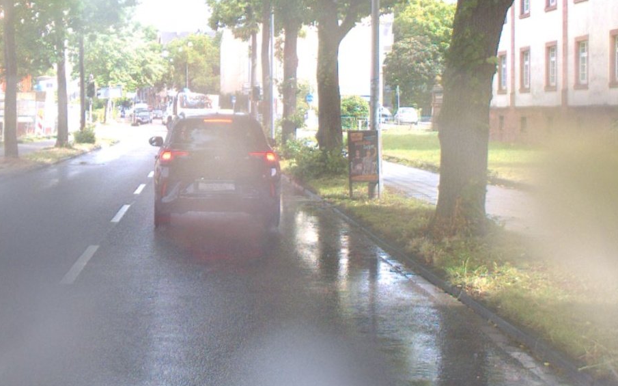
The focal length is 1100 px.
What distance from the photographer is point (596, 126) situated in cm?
4331

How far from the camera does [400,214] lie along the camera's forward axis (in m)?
17.5

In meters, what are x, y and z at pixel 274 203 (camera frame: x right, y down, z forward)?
(-0.46, 0.12, 14.66)

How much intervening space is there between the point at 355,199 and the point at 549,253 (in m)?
8.64

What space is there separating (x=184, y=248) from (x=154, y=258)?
2.17 m

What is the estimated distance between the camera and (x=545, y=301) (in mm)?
9054

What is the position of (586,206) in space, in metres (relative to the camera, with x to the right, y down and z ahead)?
(4.60, 0.20, 18.90)

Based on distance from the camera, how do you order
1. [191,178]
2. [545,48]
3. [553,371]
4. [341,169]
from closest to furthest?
[553,371] < [191,178] < [341,169] < [545,48]

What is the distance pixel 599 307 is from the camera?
8.82m

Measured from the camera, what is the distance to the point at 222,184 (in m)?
14.5

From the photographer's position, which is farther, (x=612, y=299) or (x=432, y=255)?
(x=432, y=255)

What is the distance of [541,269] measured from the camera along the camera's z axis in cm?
1092

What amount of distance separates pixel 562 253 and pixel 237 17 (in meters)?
48.6

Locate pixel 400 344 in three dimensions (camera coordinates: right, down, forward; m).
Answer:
(0.62, 0.99, 7.78)

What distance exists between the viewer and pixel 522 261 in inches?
446

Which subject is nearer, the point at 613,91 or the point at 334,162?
the point at 334,162

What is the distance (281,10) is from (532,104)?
1880cm

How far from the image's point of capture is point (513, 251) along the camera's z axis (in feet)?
40.1

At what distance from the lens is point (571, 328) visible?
789cm

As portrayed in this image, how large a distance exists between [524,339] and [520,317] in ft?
1.95

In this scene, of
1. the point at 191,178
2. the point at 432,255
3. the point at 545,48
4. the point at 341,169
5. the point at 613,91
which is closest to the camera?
the point at 432,255

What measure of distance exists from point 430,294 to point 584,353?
2959 millimetres

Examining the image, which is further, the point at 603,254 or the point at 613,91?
the point at 613,91
